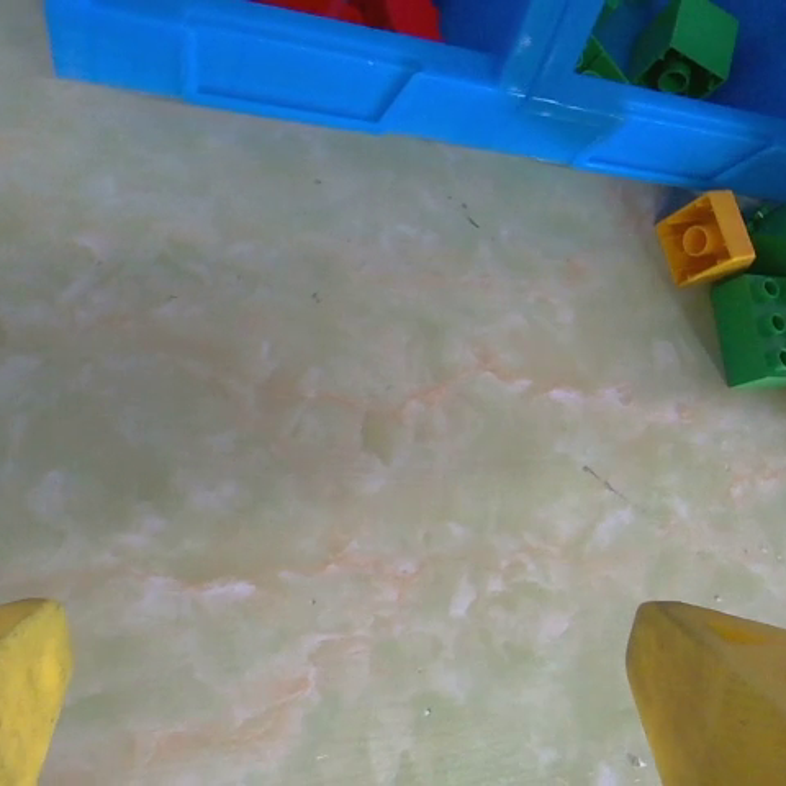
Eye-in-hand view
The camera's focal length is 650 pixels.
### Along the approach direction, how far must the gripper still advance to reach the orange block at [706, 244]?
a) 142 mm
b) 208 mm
b)

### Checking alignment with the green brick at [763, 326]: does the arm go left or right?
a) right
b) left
a)

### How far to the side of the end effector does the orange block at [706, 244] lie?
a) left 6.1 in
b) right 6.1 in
b)

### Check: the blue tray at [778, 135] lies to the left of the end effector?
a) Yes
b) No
b)

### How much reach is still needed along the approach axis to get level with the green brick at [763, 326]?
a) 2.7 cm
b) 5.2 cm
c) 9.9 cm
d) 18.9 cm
d)

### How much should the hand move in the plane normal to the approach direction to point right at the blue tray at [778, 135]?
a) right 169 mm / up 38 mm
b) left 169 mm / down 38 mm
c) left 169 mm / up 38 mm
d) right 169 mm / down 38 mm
a)

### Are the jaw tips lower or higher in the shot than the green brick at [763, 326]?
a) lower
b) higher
a)

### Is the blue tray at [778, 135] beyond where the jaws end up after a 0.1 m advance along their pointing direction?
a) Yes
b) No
a)

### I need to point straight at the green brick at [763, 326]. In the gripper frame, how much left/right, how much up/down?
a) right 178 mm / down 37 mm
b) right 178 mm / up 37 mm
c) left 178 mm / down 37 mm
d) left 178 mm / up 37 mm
a)

